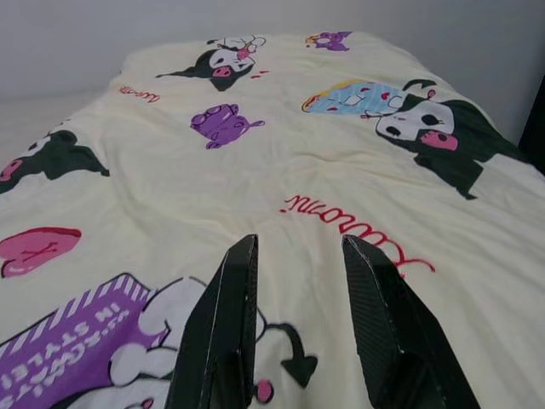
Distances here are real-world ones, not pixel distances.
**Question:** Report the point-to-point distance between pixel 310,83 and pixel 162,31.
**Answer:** ~477 millimeters

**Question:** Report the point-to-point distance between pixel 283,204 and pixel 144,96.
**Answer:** ~470 millimeters

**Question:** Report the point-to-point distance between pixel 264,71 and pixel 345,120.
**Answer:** ~301 millimeters

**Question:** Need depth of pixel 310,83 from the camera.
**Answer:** ~599 millimeters

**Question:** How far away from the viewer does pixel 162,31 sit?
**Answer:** ~856 millimeters

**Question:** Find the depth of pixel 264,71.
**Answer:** ~701 millimeters

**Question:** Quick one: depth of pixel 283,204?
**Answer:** ~343 millimeters

